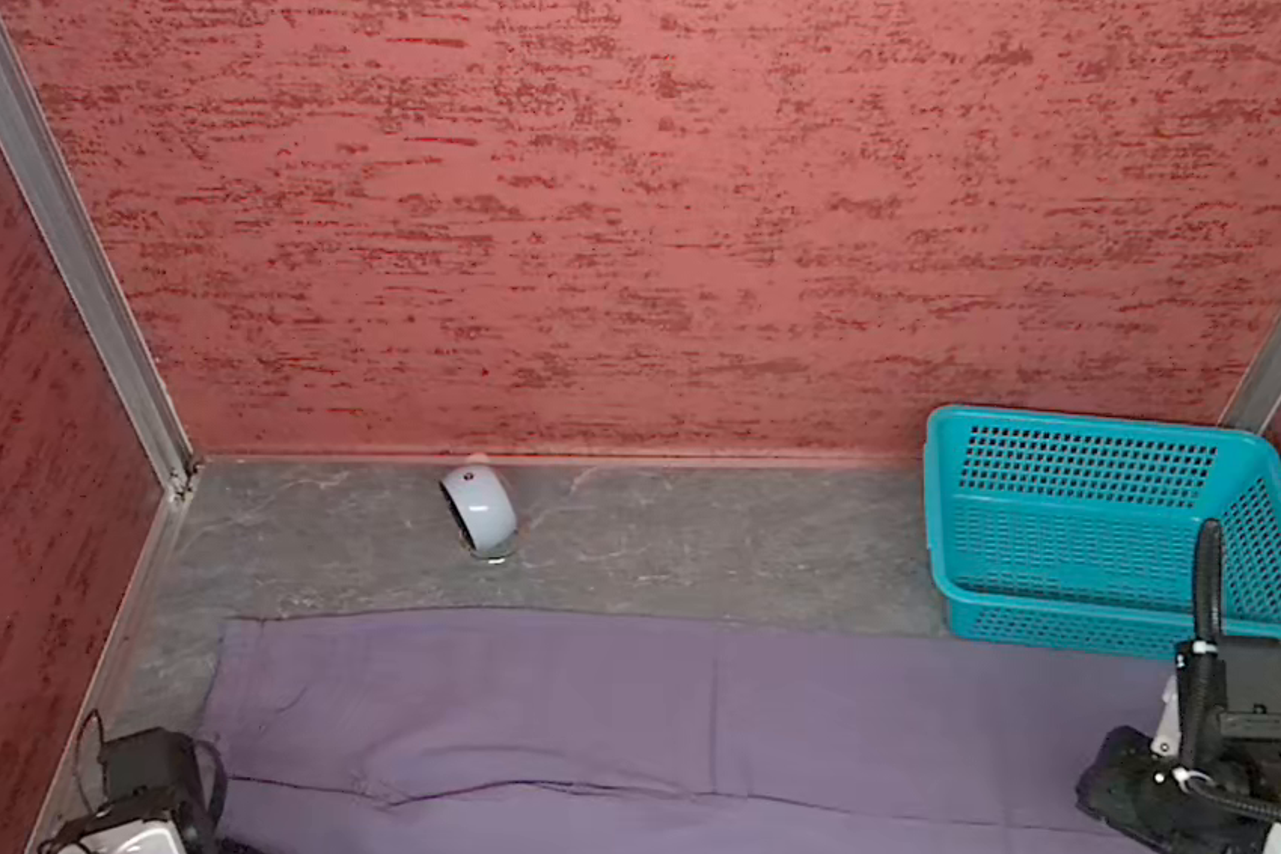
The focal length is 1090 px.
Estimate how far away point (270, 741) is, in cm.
99.1
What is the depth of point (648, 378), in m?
1.177
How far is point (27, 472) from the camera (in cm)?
98.7
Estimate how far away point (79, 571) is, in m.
1.081
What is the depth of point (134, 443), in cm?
120.9
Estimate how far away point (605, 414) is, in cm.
122.4
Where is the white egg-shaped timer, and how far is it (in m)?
(476, 496), 1.089 m
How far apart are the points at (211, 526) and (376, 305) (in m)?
0.308
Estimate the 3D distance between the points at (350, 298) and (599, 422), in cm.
29.8
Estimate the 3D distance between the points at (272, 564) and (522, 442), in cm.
30.8
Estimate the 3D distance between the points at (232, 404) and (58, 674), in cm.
34.7
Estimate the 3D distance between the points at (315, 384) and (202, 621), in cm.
28.5
